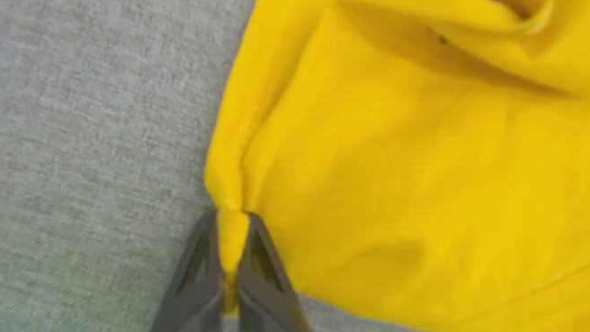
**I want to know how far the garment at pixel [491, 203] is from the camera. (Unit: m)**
0.106 m, roughly.

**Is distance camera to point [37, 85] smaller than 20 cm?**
yep

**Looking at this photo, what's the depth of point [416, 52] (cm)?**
I'd estimate 11.3 cm.

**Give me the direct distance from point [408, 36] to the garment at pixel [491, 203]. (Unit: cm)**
4.3 cm or so.

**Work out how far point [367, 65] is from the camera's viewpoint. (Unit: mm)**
Roughly 110 mm from the viewpoint.

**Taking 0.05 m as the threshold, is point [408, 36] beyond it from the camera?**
yep

